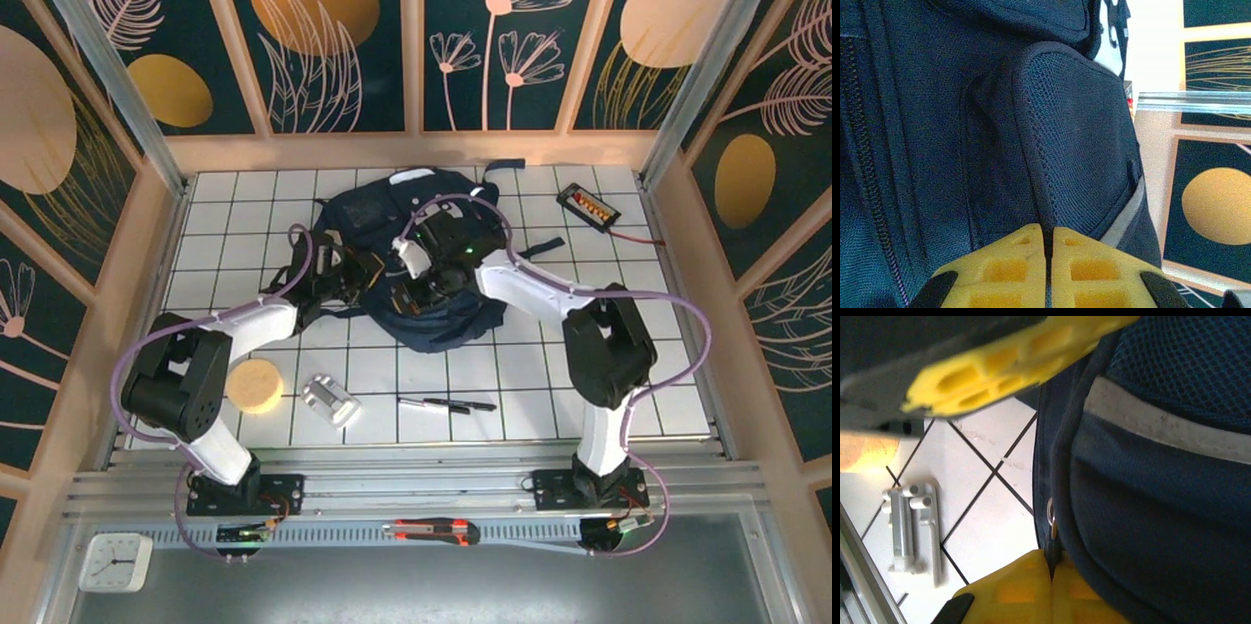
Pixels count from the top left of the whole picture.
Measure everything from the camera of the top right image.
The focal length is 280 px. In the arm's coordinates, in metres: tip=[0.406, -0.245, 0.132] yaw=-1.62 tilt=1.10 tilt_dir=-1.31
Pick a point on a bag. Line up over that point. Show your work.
Bag: at (923, 111)
Going straight down, the gripper lands at: (949, 214)
Offset right in the picture: about -0.001 m
Offset up in the picture: about 0.042 m
Picture right, in the arm's axes = (cos(yaw), sin(yaw)) = (cos(-1.62), sin(-1.62)) = (-0.049, -0.999)
Picture up, in the arm's axes = (-sin(yaw), cos(yaw)) = (0.999, -0.049)
Move = offset right * picture right + offset up * picture up = -0.001 * (-0.049, -0.999) + 0.042 * (0.999, -0.049) = (0.042, -0.001) m
Goal = tip + move = (0.406, -0.245) + (0.042, -0.001) = (0.448, -0.246) m
Distance to move = sqrt(0.042^2 + (-0.001)^2) = 0.042 m
Already lined up (within 0.02 m)? 0.042 >= 0.02, so no
